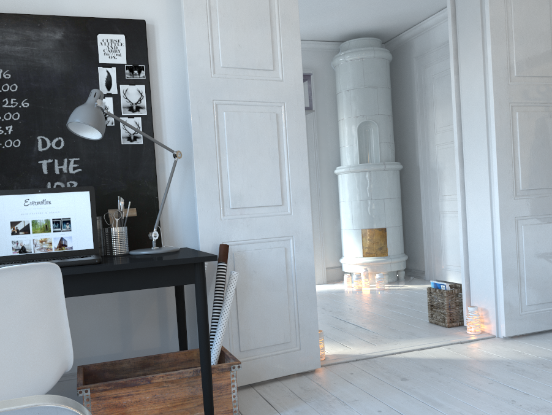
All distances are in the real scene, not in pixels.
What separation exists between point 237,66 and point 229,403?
164cm

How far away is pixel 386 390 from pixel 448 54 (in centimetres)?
402

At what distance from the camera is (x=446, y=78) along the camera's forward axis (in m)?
5.69

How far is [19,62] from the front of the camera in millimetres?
2541

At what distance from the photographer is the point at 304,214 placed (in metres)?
2.99

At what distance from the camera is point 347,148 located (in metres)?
6.16

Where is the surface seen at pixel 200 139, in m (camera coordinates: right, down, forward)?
(-0.38, -0.34, 2.71)

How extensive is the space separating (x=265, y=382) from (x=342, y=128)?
3.91 m

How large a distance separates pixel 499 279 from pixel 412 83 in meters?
3.45

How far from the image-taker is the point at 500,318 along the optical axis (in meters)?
3.50

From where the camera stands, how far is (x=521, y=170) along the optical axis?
3.49 meters

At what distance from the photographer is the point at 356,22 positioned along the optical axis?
229 inches

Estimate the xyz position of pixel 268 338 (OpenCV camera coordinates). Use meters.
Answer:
(-0.04, 0.69, 2.86)

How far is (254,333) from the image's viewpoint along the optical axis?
282 cm

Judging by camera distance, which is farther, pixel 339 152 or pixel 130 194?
pixel 339 152

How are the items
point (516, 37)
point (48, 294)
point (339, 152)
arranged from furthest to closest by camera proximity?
point (339, 152), point (516, 37), point (48, 294)

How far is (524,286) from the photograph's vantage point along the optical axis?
3499 millimetres

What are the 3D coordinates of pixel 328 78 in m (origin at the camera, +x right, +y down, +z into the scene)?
(0.62, -1.52, 6.51)

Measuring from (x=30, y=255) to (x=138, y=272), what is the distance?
53 centimetres

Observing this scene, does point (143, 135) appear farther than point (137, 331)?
No

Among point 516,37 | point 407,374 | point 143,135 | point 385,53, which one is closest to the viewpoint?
point 143,135

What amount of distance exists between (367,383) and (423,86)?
413cm

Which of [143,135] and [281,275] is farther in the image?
[281,275]
